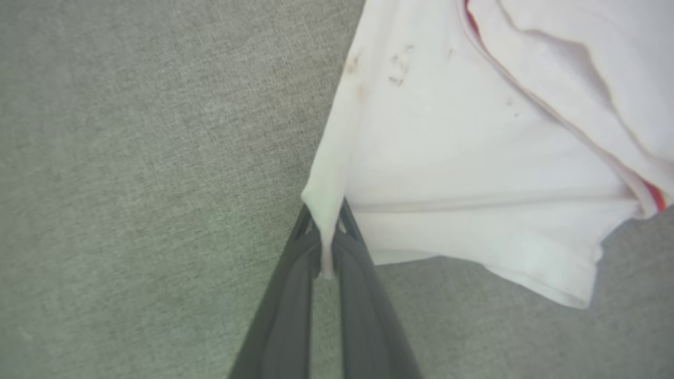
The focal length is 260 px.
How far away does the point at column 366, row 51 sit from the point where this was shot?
Roughly 10.3 cm
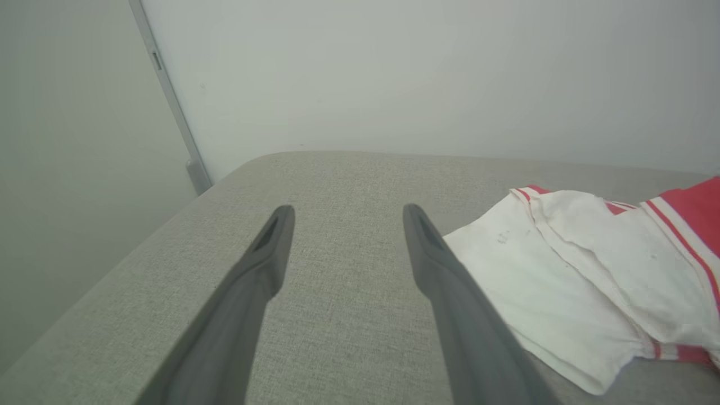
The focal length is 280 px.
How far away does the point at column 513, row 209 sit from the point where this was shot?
Roughly 25.9 cm
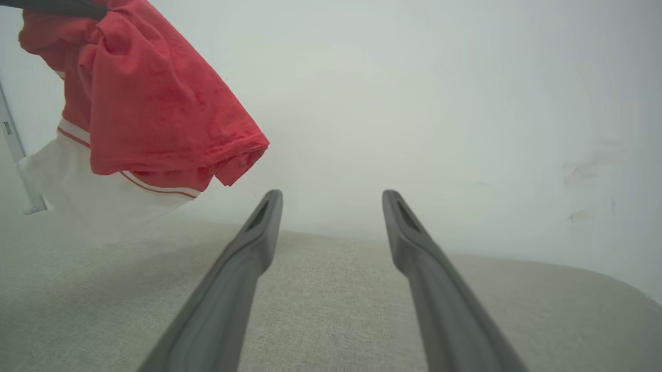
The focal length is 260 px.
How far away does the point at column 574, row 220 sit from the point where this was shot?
Roughly 47.2 cm
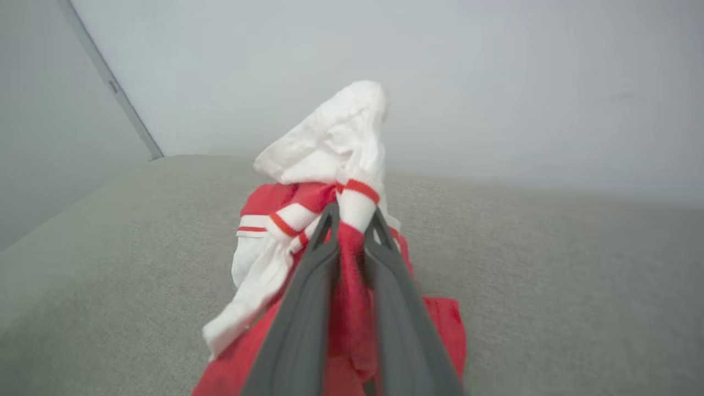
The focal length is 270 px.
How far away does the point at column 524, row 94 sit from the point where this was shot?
Roughly 39.6 cm
